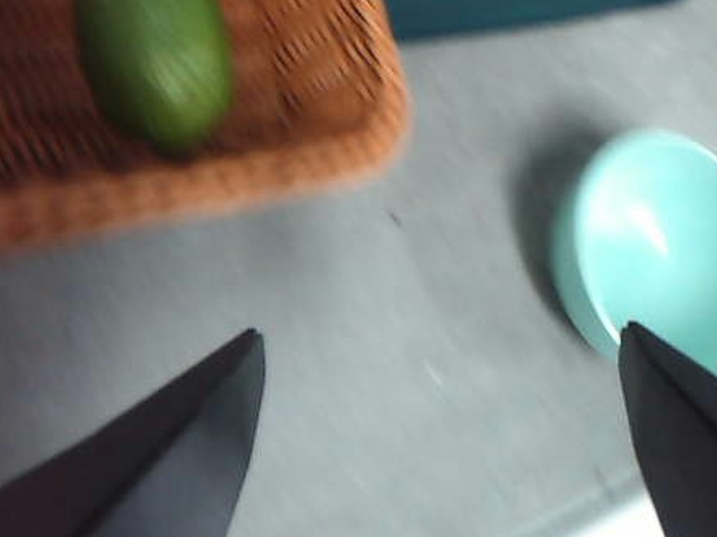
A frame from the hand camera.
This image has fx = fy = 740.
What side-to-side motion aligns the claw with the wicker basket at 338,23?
4.6 cm to the left, approximately.
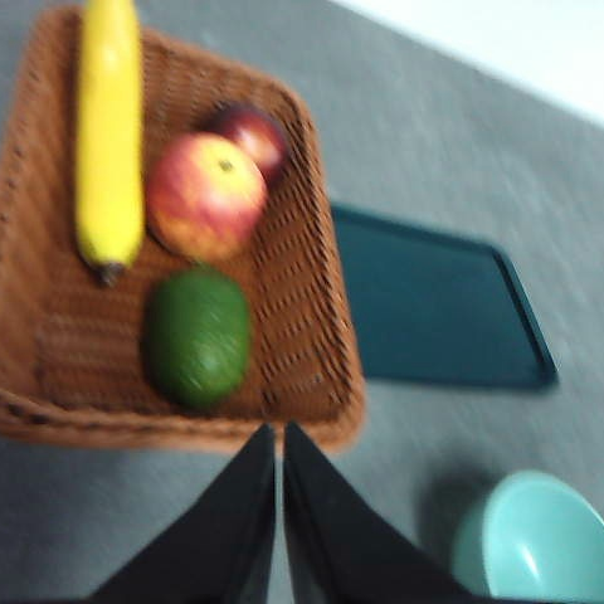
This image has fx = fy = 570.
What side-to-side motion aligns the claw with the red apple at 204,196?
4.4 cm to the left, approximately.
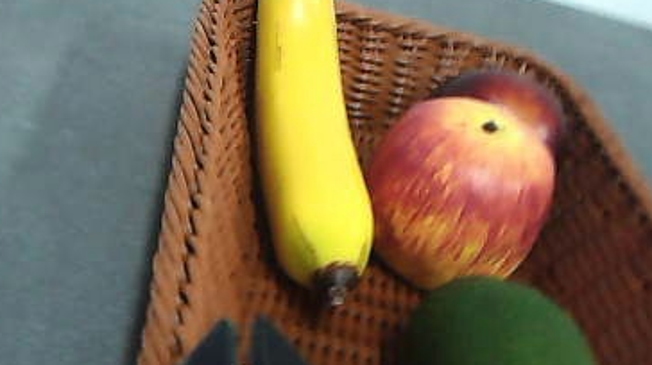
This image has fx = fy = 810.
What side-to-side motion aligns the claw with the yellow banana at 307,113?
2.4 cm to the right, approximately.
